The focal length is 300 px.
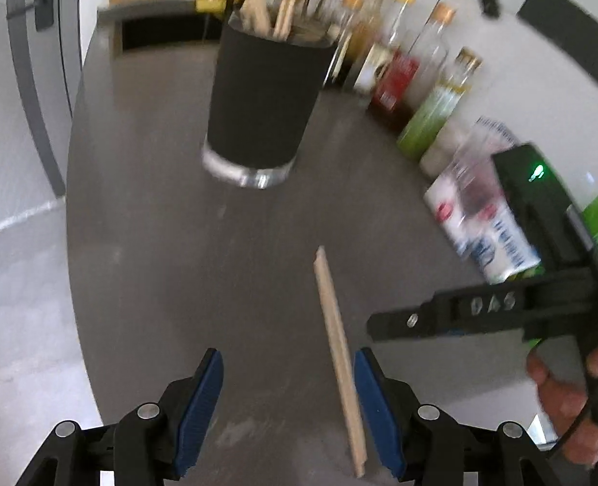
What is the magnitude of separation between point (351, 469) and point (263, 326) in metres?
0.137

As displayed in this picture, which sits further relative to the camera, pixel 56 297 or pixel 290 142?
pixel 56 297

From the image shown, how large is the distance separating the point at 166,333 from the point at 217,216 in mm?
121

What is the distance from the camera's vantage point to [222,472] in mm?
156

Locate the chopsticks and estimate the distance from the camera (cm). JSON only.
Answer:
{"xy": [340, 358], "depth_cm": 22.8}

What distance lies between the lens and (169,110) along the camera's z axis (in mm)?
361

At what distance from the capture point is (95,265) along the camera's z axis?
0.214m

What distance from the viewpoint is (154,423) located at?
0.206 feet

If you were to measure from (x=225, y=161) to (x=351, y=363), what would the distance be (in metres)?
0.235

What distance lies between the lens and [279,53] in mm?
207

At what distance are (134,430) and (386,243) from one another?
0.302 meters

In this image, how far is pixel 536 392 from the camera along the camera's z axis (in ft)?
0.883

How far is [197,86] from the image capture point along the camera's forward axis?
41.6cm

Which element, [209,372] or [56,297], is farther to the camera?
[56,297]

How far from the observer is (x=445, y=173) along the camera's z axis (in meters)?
0.362

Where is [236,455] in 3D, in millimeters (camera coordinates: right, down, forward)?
(-43, 146, 166)

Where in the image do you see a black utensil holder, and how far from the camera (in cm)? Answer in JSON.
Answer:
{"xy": [265, 101], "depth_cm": 24.6}

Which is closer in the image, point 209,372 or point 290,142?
point 209,372

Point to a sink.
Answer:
(164, 34)

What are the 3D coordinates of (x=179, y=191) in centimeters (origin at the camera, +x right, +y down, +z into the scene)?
(-12.0, -5.5, 28.4)
